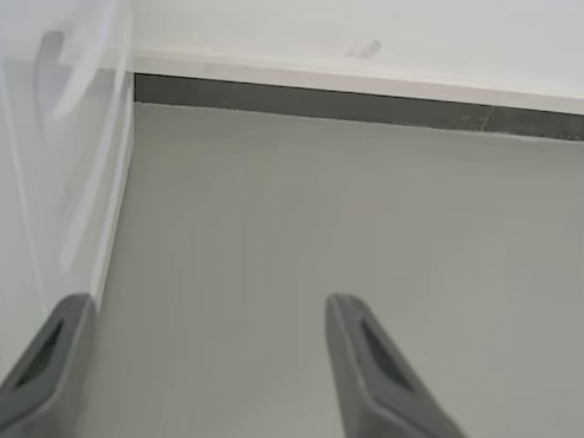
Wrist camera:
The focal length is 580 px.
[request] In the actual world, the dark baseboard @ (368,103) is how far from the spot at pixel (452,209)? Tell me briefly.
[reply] roughly 20.2 centimetres
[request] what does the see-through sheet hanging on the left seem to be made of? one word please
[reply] plastic
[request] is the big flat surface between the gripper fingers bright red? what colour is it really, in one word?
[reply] grey
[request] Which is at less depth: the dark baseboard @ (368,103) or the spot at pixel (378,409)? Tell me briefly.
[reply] Looks like the spot at pixel (378,409).
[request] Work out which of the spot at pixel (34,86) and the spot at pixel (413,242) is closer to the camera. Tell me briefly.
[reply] It looks like the spot at pixel (34,86) is nearer.
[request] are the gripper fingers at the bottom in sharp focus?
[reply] no, they look a bit blurry
